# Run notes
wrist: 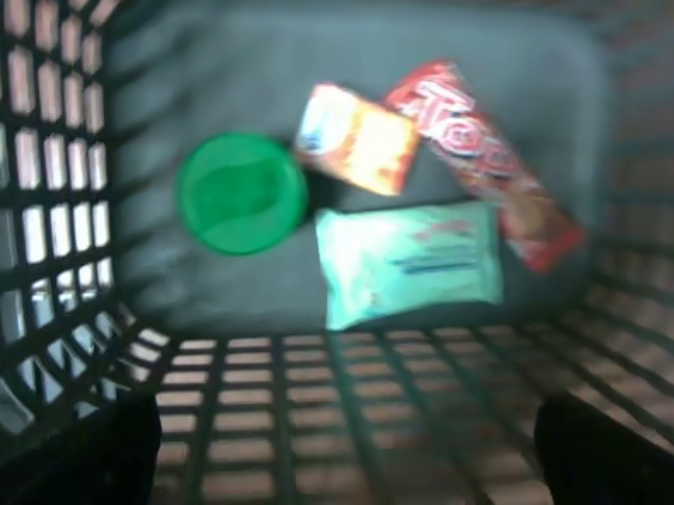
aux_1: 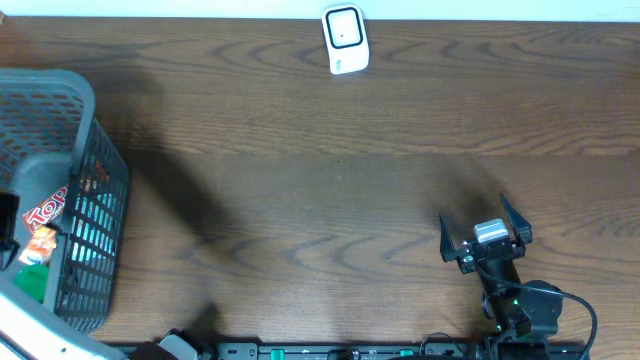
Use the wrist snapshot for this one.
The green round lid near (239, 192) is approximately 0.067 meters in width.
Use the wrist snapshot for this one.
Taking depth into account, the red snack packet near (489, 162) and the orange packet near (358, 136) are 0.098 meters apart.
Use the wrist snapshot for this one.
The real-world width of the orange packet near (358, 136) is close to 0.055 meters.
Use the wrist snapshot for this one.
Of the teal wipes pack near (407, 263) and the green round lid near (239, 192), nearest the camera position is the green round lid.
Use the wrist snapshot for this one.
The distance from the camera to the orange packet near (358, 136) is 0.298 meters.
